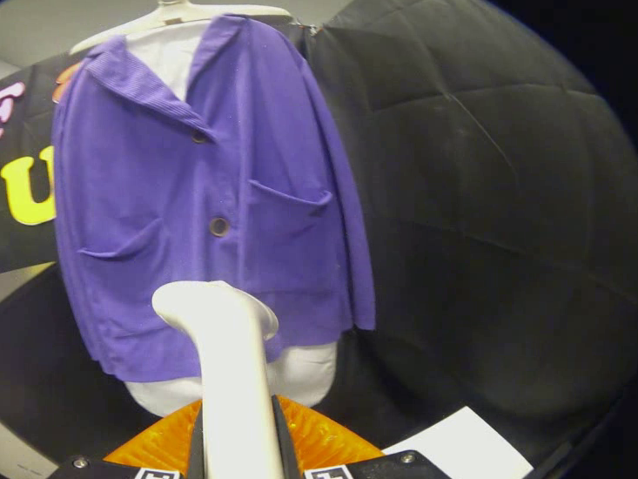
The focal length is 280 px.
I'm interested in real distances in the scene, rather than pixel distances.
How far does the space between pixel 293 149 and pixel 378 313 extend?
0.761 meters

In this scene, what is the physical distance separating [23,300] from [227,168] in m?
0.347

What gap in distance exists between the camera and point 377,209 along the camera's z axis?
2.960 feet

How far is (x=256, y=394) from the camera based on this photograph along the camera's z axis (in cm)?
10.5

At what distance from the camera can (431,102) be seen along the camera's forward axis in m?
0.600

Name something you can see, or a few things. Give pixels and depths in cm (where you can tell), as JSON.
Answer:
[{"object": "white steamer", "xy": [233, 406], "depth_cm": 9.5}, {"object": "hanger", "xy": [177, 12]}, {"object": "purple jacket", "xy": [207, 197], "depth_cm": 30.3}, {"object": "white undershirt", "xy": [298, 375], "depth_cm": 36.8}]

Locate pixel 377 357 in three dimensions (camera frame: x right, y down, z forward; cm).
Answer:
(23.3, 46.6, 93.4)

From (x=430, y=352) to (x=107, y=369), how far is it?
77.0 centimetres

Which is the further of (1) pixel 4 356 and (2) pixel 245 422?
(1) pixel 4 356

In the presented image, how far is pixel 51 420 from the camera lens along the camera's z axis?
0.168 meters

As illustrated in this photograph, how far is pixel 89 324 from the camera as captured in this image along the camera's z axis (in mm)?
278

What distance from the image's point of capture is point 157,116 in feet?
0.910

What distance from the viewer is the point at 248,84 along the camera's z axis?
0.305 meters

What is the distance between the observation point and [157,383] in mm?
312

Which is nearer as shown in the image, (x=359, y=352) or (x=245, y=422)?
(x=245, y=422)

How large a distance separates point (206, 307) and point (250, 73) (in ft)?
1.099

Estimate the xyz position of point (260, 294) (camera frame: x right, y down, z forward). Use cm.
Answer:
(-6.7, 7.4, 32.3)

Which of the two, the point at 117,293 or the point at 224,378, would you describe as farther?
the point at 117,293
